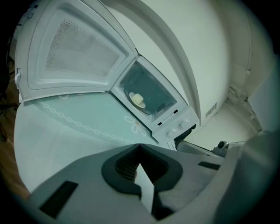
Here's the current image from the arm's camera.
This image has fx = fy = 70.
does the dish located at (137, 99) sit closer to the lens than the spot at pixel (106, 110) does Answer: No
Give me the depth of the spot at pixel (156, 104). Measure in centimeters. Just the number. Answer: 54.8
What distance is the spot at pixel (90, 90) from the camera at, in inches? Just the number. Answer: 8.6
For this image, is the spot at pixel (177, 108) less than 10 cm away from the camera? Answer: No
